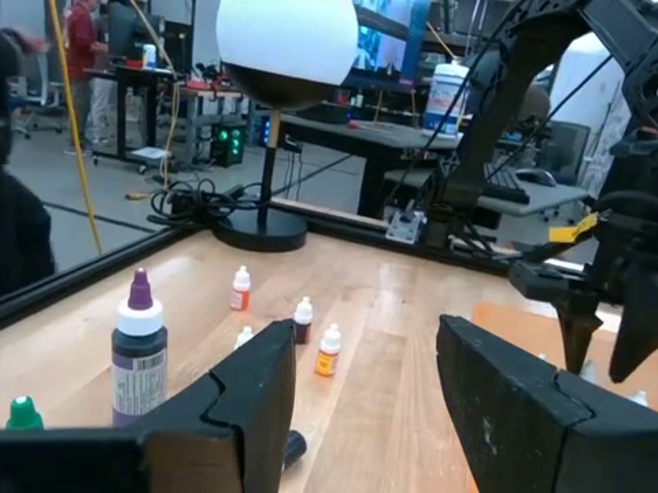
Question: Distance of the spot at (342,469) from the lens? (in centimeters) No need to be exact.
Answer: 30 centimeters.

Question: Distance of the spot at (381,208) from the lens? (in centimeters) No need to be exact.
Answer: 118 centimeters.

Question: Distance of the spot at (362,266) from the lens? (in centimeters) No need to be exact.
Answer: 68 centimeters.

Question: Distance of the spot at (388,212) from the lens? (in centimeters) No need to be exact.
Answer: 115 centimeters.

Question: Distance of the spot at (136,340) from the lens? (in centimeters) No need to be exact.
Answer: 27 centimeters.

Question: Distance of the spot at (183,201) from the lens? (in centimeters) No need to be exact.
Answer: 70 centimeters.

